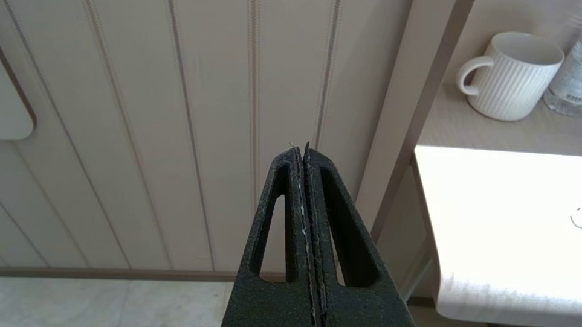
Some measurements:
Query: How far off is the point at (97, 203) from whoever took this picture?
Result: Depth: 88.7 centimetres.
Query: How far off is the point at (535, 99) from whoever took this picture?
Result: Depth: 56.8 centimetres.
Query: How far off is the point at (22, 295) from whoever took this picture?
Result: Depth: 106.8 centimetres.
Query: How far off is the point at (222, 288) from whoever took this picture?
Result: Depth: 110.3 centimetres.
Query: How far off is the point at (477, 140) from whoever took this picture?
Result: Depth: 55.4 centimetres.
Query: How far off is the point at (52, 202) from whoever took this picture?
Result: Depth: 88.1 centimetres.
